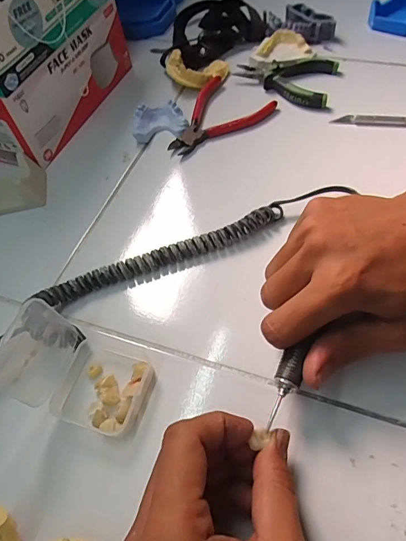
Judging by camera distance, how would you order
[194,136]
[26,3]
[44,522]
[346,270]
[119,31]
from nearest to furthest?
[346,270]
[44,522]
[26,3]
[194,136]
[119,31]

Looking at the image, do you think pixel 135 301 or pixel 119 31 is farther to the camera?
pixel 119 31

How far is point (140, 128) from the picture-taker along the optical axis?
418 mm

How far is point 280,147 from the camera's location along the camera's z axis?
42.8cm

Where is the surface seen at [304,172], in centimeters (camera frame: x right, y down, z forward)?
(11.0, -10.7, 43.3)

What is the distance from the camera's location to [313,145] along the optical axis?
41.9 centimetres

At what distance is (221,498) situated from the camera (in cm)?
23.2

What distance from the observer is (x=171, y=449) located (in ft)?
0.669

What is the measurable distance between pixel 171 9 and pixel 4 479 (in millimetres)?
558

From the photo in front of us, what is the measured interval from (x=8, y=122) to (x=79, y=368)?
0.233 meters

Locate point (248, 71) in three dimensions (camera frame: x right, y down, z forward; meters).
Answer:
(0.053, -0.229, 0.454)

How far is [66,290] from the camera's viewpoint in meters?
0.322

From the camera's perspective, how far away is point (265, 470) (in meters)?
0.221

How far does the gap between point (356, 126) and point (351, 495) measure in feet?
1.075

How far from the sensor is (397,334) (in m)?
0.241

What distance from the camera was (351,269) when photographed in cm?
22.9

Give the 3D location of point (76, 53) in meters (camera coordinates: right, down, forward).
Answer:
(-0.127, -0.219, 0.404)

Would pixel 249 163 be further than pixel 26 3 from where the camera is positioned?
Yes

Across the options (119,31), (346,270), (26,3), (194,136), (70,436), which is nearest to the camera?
(346,270)

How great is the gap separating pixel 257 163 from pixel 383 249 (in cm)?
23.1

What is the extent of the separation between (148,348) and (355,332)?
0.147 metres

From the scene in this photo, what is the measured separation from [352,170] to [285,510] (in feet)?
1.090

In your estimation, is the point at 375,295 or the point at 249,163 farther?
the point at 249,163
